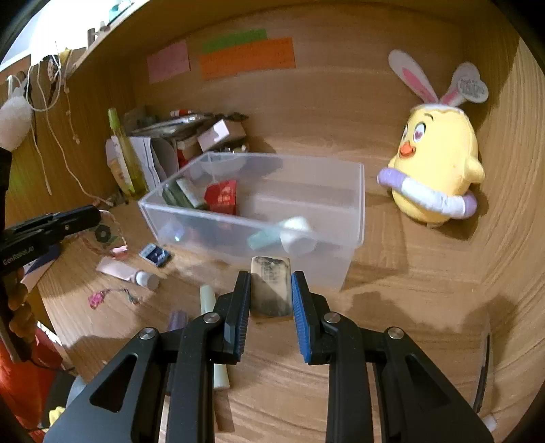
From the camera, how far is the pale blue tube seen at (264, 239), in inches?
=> 7.4 in.
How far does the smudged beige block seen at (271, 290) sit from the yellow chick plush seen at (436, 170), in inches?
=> 9.3 in.
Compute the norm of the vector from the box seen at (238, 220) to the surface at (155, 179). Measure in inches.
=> 11.4 in.
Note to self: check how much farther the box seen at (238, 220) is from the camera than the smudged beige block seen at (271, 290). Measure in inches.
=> 2.7 in.
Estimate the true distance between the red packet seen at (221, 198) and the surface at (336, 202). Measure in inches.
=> 7.0 in.
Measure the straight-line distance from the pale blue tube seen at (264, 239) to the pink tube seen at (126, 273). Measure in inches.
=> 7.5 in.
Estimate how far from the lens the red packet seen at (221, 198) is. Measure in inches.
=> 12.6 in.
